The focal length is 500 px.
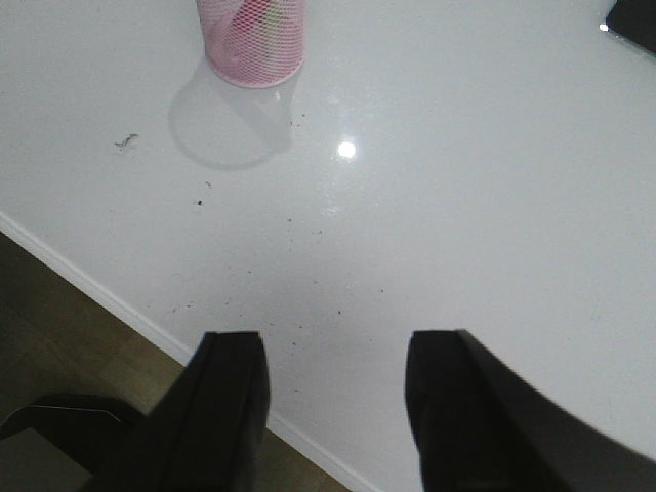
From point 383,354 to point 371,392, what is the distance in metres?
0.03

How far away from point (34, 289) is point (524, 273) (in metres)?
1.04

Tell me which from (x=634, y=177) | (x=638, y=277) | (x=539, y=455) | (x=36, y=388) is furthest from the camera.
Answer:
(x=36, y=388)

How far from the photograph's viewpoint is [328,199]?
37.4 cm

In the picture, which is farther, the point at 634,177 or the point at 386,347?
the point at 634,177

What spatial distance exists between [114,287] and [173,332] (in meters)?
0.05

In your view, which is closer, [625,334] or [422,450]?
[422,450]

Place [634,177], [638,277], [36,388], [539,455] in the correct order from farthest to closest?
[36,388] > [634,177] > [638,277] > [539,455]

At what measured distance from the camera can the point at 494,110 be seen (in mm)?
416

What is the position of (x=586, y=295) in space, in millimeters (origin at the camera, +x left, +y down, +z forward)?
(-185, 43, 358)

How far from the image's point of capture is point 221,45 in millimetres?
378

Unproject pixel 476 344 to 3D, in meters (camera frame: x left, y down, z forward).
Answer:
(-0.030, 0.022, 0.101)

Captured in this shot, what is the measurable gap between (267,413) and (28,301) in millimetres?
1142

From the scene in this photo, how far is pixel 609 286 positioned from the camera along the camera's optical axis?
1.188 ft

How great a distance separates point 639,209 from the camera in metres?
0.39

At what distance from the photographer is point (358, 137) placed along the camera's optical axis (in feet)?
1.30

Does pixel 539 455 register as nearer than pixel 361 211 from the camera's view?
Yes

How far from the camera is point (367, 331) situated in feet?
1.11

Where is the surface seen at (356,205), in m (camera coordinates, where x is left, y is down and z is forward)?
(-0.023, -0.021, 0.373)

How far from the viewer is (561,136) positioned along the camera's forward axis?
1.344 feet

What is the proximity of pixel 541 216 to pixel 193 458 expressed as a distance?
358 millimetres

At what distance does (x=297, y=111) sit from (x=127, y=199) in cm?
14.5

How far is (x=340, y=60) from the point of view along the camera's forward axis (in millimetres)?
424
